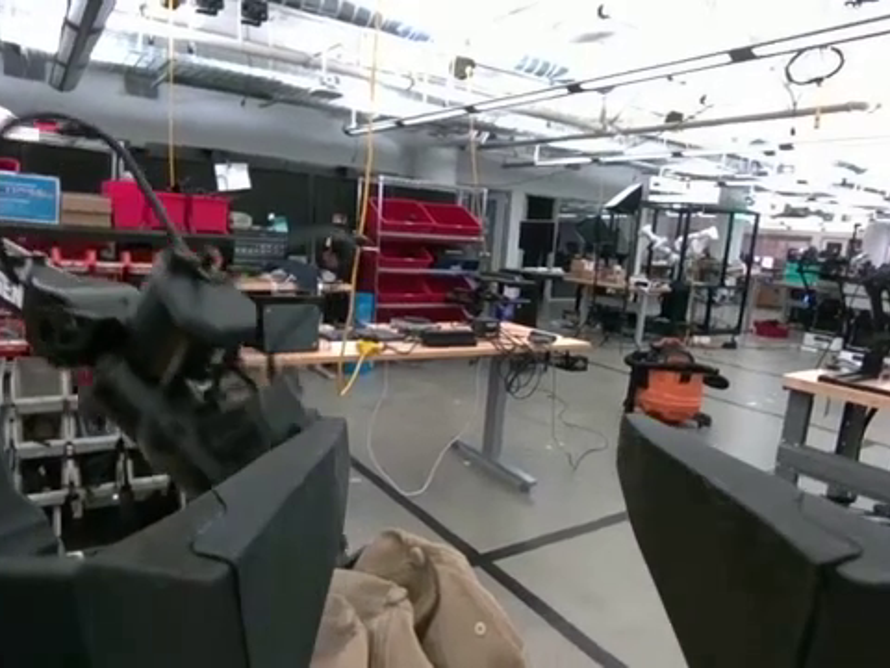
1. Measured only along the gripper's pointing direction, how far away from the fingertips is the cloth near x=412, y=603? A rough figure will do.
10in
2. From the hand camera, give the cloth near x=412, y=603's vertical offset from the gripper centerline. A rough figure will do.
down 12in
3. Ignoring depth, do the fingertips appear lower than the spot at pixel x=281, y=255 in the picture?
yes
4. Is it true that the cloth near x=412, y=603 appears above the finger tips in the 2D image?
no
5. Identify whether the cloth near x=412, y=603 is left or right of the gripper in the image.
left
